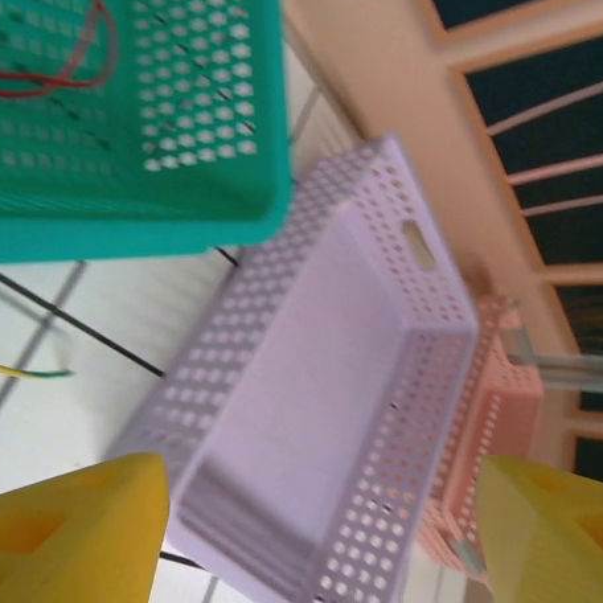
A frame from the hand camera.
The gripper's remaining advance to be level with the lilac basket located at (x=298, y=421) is 28.0 cm.
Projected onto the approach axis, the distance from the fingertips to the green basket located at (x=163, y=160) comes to 24.5 cm.
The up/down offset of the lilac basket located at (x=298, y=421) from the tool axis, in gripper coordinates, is 22.7 cm down.
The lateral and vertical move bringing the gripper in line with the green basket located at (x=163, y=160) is 9.4 cm left and 0.2 cm up.
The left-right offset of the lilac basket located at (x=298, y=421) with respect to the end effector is 1.7 cm left.
